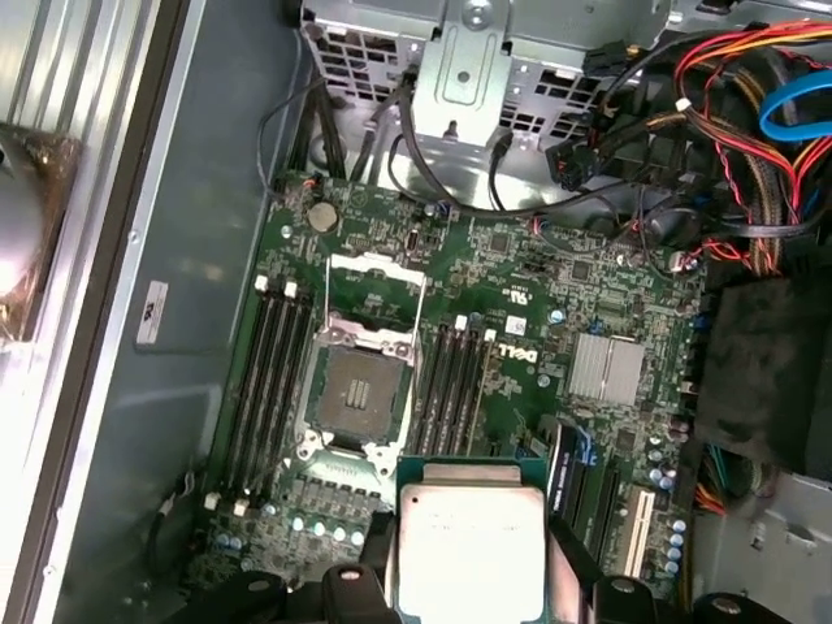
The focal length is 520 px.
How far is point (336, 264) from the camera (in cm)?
35.4
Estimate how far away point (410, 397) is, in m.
0.348
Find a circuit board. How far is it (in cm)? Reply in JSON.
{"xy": [408, 328], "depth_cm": 35.2}
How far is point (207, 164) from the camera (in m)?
0.258
